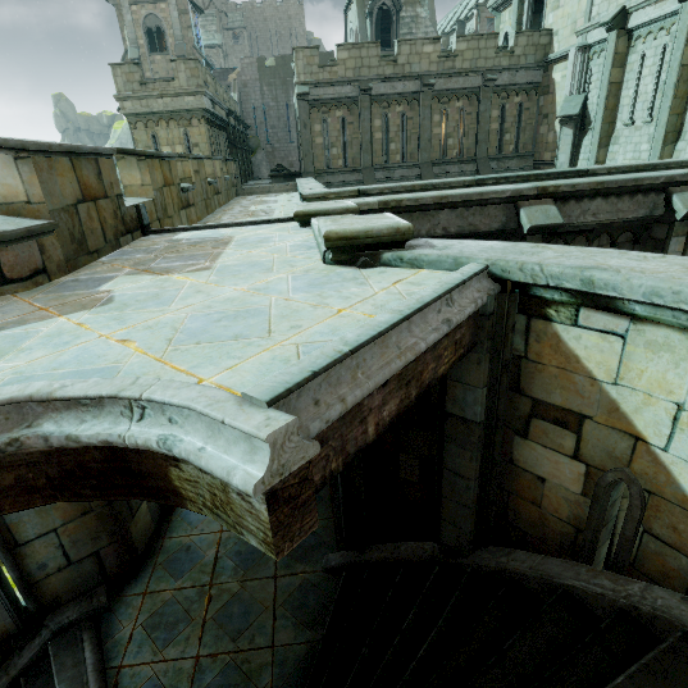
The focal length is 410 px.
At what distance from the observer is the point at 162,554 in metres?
6.41

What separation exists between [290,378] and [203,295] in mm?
2073

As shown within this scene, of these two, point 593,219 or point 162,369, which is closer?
point 162,369

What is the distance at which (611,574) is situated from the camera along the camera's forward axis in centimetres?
365

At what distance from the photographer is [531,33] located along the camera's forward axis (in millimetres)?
20785

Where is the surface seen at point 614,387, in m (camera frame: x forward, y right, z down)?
(3.38, 2.15, 0.35)

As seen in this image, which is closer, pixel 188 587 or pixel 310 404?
pixel 310 404

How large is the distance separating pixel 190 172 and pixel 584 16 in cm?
1944

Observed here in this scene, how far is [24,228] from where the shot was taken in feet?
13.5

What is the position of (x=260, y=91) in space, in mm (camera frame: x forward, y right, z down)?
(38304, -7982, -24011)

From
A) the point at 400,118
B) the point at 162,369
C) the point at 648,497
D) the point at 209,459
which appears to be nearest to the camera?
the point at 209,459

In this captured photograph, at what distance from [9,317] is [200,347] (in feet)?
7.13

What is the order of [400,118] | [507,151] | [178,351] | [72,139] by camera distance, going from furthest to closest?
1. [72,139]
2. [507,151]
3. [400,118]
4. [178,351]

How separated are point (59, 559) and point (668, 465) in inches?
267

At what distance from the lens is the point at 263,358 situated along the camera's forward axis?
2.40m

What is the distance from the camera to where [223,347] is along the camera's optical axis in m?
2.56

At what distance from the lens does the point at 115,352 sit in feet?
8.51

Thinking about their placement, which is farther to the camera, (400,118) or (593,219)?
(400,118)

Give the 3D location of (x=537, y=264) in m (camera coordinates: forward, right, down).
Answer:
(3.39, 1.56, -0.65)

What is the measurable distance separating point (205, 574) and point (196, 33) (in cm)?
4865

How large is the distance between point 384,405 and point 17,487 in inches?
82.2

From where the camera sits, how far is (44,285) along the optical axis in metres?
4.42

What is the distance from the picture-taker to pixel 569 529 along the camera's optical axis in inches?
162
